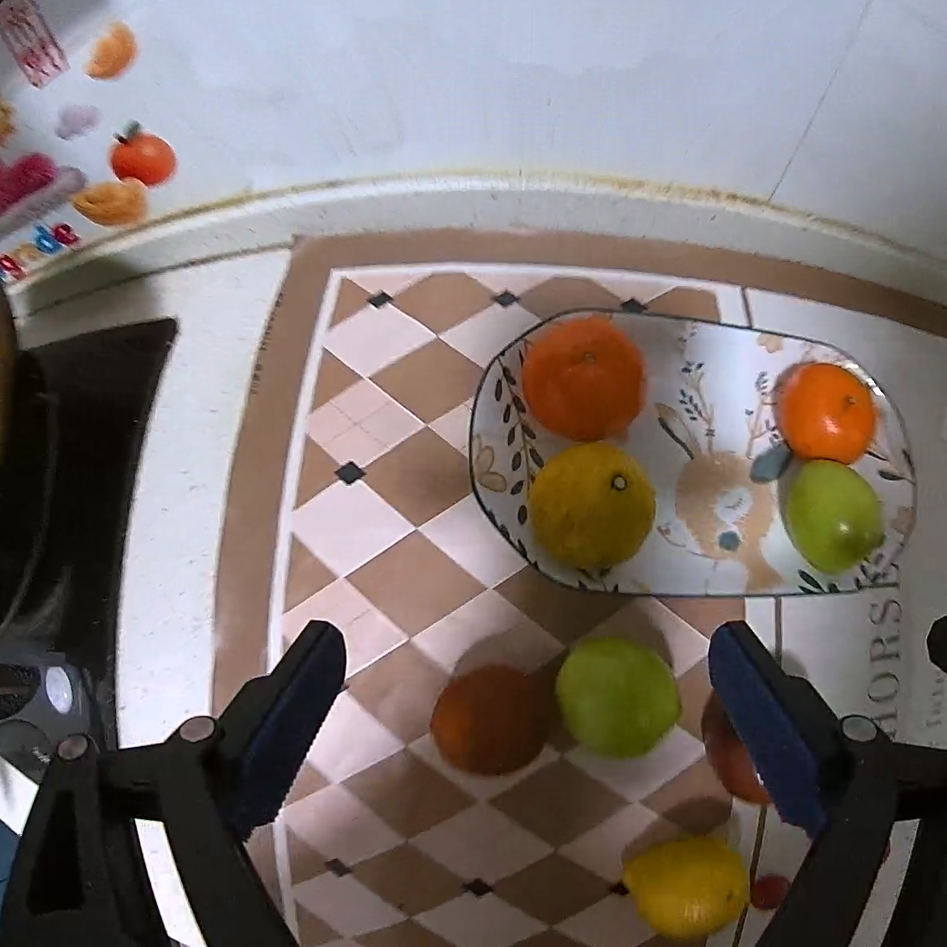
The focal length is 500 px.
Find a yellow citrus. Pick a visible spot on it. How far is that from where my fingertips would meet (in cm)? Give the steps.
Where the fingertips would meet: at (523, 614), depth ≈ 13.1 cm
Yellow citrus: at (591, 504), depth ≈ 20.8 cm
Forward = object depth - fingertip depth = 20.8 - 13.1 = 7.7 cm
Right of the fingertips ≈ 2.9 cm
Down from the fingertips ≈ -2.7 cm
Total distance = √(forward² + right² + down²) = √(7.7² + 2.9² + (-2.7)²) = 8.7 cm
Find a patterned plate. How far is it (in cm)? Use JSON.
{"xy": [715, 439], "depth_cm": 27.6}
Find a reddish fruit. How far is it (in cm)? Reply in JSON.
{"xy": [732, 755], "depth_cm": 20.2}
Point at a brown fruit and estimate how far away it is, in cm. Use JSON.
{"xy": [489, 718], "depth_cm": 20.0}
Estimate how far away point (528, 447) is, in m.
0.270
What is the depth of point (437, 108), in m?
0.228
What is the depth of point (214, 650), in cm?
24.7
